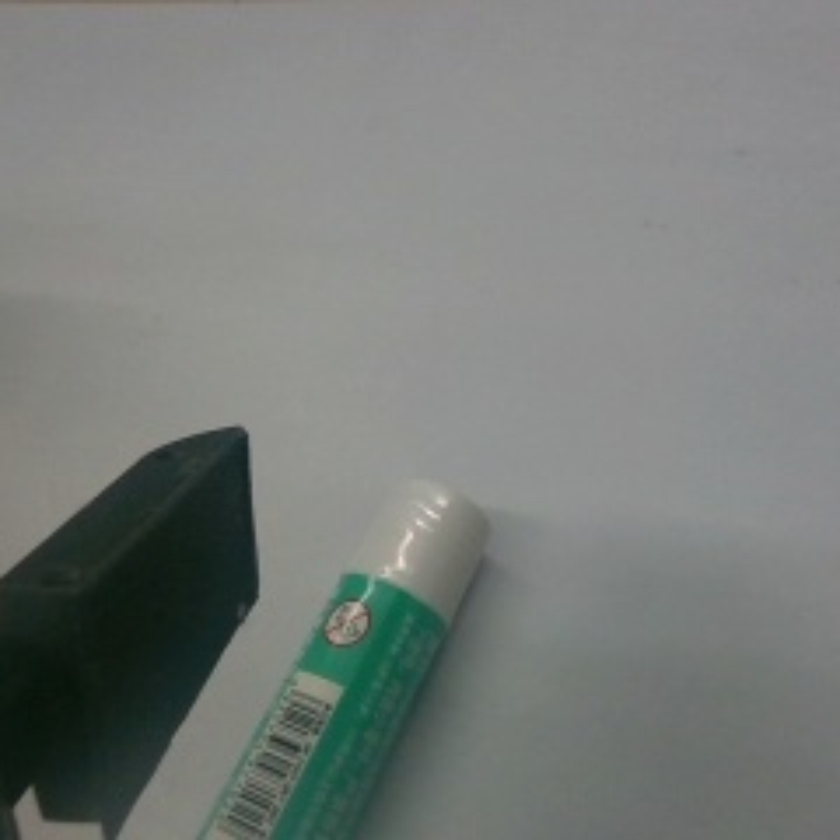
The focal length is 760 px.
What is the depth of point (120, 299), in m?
0.257
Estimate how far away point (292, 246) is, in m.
0.263
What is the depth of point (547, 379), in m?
0.213
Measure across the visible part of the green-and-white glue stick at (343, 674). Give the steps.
Real span ≈ 2.3 cm
Opposite edges: (304, 652), (408, 710)
Apparent span = √((408 - 304)² + (710 - 652)²) = 119 px
